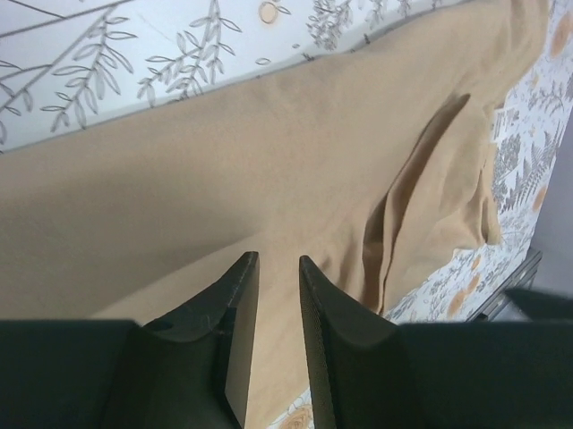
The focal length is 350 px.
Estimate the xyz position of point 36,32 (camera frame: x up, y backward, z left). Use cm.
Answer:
(5.5, -10.2, 7.2)

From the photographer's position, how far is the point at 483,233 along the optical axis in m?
0.337

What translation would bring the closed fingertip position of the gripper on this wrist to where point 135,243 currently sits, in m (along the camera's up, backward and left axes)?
(0.008, 0.015, 0.054)

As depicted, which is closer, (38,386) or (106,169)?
(38,386)

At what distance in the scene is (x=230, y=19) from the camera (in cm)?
13.6

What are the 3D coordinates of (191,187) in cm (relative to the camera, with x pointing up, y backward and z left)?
(1.2, -13.3, 3.4)

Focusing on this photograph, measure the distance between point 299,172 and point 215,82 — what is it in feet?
0.168

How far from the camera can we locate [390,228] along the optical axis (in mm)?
220

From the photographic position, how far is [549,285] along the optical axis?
2.069ft

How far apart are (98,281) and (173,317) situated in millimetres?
71

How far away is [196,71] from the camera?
0.443 feet

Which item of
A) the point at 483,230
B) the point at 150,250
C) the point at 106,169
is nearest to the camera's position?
the point at 106,169

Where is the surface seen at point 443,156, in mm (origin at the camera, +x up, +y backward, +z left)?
(40, -229, -107)

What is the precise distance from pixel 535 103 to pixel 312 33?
32.5 centimetres

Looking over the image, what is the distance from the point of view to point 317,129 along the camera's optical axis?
15.3 centimetres

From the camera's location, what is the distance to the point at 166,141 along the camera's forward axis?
0.407ft

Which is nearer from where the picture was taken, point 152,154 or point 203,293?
point 203,293

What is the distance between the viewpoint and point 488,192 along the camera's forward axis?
31.2 cm

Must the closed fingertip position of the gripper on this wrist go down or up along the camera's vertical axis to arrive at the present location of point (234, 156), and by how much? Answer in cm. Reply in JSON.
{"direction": "up", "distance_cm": 4.2}

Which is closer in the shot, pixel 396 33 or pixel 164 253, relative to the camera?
pixel 164 253

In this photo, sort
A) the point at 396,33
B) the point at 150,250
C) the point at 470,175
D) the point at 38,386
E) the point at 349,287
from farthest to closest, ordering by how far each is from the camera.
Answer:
the point at 470,175 → the point at 349,287 → the point at 396,33 → the point at 150,250 → the point at 38,386

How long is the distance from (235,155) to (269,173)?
0.061ft

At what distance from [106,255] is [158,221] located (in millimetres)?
22

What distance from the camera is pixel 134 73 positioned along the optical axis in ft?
0.400

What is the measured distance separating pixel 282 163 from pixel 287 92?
0.096 feet

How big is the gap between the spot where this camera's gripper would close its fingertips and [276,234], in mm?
28

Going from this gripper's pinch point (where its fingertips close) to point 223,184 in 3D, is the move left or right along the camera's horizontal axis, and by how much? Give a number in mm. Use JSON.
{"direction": "left", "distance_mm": 21}
